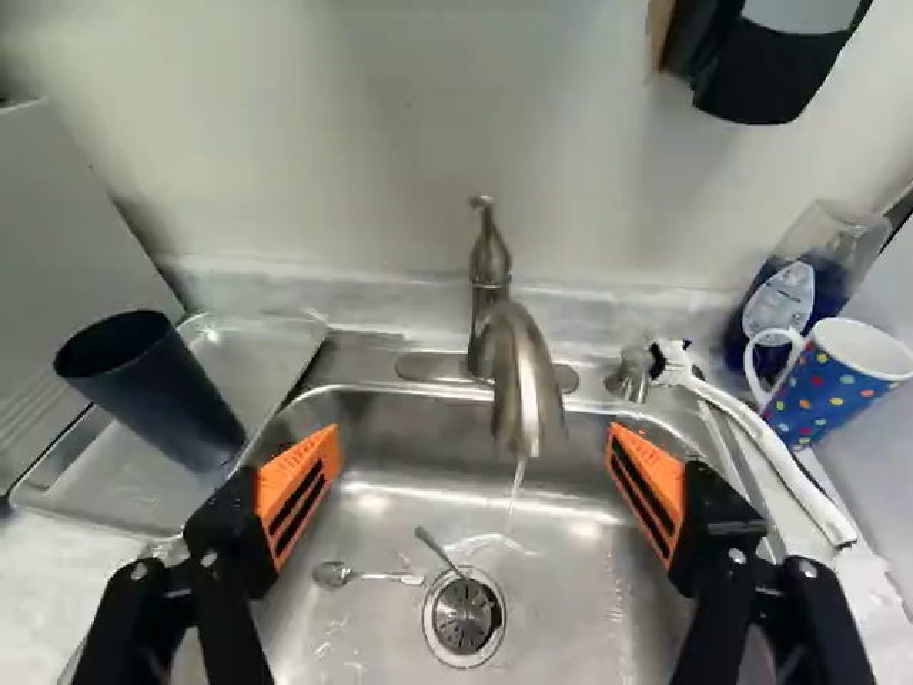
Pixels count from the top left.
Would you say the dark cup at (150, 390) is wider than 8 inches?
Nope
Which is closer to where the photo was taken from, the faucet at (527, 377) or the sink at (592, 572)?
The faucet
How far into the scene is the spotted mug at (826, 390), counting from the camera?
~13.1 inches
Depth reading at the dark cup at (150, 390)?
~11.4 inches
